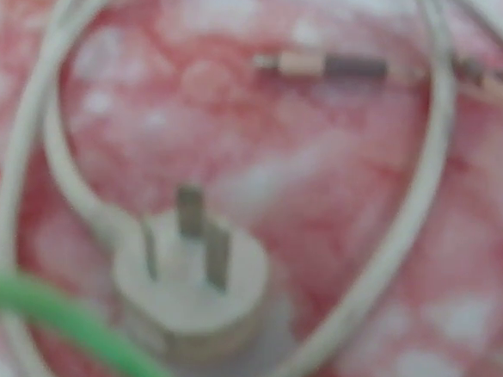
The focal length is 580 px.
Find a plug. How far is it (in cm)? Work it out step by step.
Location: (191, 276)
Edge pixels: (133, 230), (250, 340)
Apparent size = sqrt((250 - 133)^2 + (340 - 230)^2) = 161 px
True size: about 3.8 cm
Depth = focal length * true size / apparent size = 580 * 3.8 / 161 = 13.7 cm
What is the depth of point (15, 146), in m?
0.17
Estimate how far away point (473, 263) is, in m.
0.14
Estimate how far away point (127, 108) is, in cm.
17.0
